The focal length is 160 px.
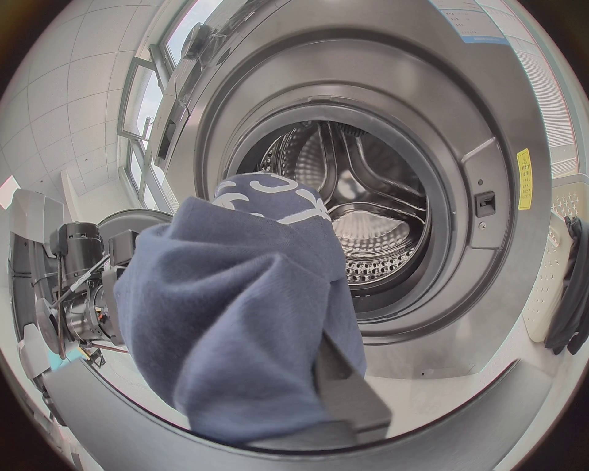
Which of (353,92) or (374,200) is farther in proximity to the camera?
(374,200)

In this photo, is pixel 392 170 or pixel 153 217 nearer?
pixel 153 217

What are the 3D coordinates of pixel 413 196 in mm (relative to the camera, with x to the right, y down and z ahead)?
(311, -101, 350)

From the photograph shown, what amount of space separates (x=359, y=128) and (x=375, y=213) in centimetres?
35.5

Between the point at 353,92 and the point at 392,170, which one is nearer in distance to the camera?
the point at 353,92

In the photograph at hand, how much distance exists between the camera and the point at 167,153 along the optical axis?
25.2cm

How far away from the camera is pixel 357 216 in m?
0.456

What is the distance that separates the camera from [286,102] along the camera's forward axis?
13.1cm

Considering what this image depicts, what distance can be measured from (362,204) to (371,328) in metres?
0.320

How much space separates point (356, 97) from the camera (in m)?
0.103

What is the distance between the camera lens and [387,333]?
0.219 meters

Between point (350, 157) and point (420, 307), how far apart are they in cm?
36.1

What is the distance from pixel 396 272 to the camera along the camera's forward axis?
0.240 meters

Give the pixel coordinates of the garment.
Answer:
(233, 294)

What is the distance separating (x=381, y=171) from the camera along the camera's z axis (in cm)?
35.6

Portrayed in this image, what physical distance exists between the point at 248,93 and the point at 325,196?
0.360m

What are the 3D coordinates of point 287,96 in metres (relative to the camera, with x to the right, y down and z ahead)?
(-0.007, -0.138, 0.127)

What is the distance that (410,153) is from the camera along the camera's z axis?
0.342ft
